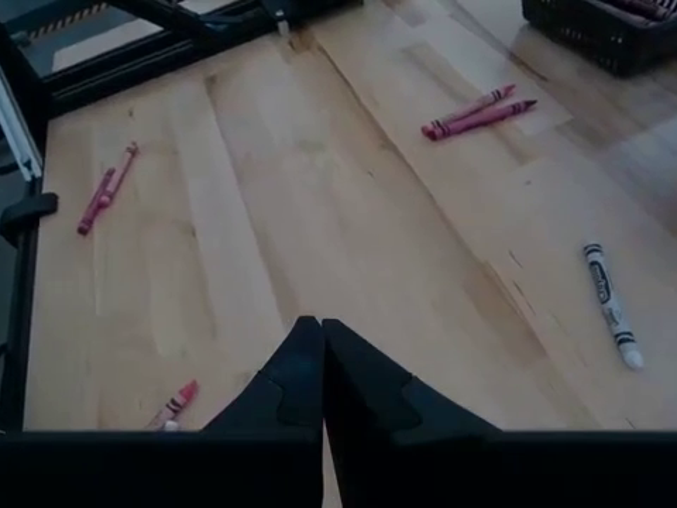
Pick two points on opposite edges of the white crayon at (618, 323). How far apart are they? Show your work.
Actual span ≈ 8.0 cm
Edge pixels: (589, 244), (635, 368)
Apparent span = sqrt((635 - 589)^2 + (368 - 244)^2) = 132 px
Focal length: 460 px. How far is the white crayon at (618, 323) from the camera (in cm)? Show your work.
Depth = focal length * actual span / apparent span = 460 * 8.0 / 132 = 27.9 cm
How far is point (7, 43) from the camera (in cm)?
49.7
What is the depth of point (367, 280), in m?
0.32
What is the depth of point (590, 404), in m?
0.24
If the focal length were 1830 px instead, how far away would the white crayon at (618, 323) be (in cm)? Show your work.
Depth = focal length * actual span / apparent span = 1830 * 8.0 / 132 = 110.9 cm
